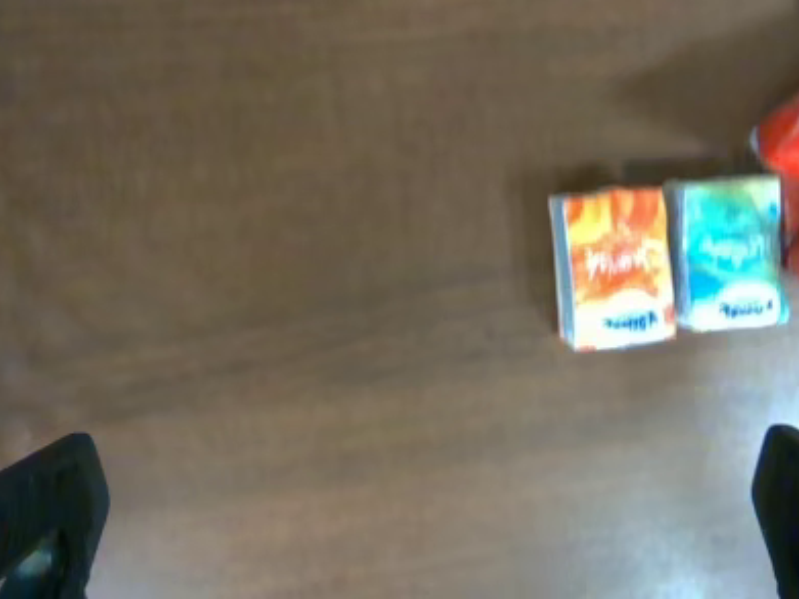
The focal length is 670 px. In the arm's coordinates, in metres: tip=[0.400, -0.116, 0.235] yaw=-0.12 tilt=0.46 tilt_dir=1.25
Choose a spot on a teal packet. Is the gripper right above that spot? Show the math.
Teal packet: at (726, 250)
Going straight down, the gripper lands at: (386, 294)
Offset right in the image ≈ 0.166 m
Offset up in the image ≈ 0.025 m
Image right, in the arm's axes = (cos(yaw), sin(yaw)) = (cos(-0.12), sin(-0.12)) = (0.993, -0.120)
Image up, in the arm's axes = (-sin(yaw), cos(yaw)) = (0.120, 0.993)
Move = offset right × image right + offset up × image up = 0.166 × (0.993, -0.120) + 0.025 × (0.120, 0.993) = (0.168, 0.005) m
New position = tip + move = (0.400, -0.116) + (0.168, 0.005) = (0.568, -0.111) m
Length of the move = √(0.168² + 0.005²) = 0.168 m
Lined up (within 0.02 m)? 0.168 ≥ 0.02, so no
